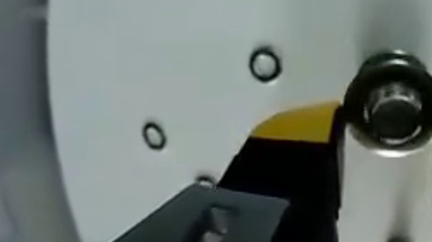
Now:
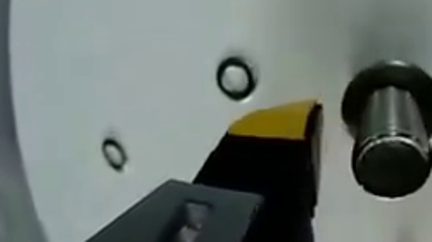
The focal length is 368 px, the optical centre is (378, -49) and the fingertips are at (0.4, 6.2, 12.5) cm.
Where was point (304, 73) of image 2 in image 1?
[321, 60]
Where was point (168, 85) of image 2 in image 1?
[205, 74]
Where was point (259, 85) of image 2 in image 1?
[283, 71]
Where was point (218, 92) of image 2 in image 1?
[250, 76]
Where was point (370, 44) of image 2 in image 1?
[376, 34]
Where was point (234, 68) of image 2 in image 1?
[263, 56]
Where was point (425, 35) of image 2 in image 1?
[423, 28]
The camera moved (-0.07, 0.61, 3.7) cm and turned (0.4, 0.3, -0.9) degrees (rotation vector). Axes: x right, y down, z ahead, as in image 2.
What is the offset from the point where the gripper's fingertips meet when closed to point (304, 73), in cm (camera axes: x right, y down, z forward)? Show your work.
Same point in image 1: (321, 60)
Lens distortion: too large to triangulate
Depth by eye ≈ 14.0 cm
Right of the camera ≈ -3.0 cm
Down from the camera ≈ 4.9 cm
From the fingertips = (right, down, depth) - fingertips = (-3.0, 4.9, 14.0) - (0.4, 6.2, 12.5) = (-3.4, -1.3, 1.5) cm
Between the fingers? maybe
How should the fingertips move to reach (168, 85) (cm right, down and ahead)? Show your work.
Same point in image 1: (205, 74)
Lens distortion: too large to triangulate
Depth by eye ≈ 14.0 cm
Right of the camera ≈ -9.6 cm
Down from the camera ≈ 6.1 cm
From the fingertips = (right, down, depth) - fingertips = (-9.6, 6.1, 14.0) - (0.4, 6.2, 12.5) = (-10.0, -0.1, 1.5) cm
Between the fingers? no
